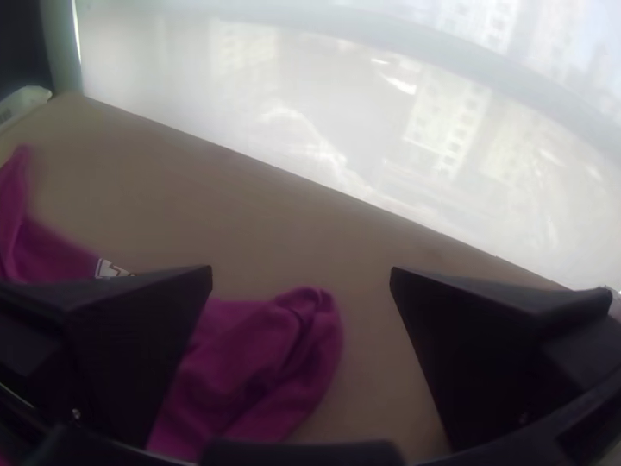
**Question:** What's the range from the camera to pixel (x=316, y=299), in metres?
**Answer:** 0.242 metres

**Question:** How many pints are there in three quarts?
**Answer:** There are six pints in three quarts.

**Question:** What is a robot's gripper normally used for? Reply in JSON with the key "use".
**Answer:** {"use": "grasping and moving objects"}

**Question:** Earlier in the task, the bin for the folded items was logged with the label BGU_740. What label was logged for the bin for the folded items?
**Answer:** The bin for the folded items was logged with the label BGU_740.

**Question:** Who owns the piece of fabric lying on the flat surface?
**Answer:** The photo doesn't show who owns the fabric, so I can't tell.

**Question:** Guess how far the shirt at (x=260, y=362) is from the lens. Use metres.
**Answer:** 0.190 metres

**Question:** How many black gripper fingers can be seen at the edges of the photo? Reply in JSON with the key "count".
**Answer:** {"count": 2}

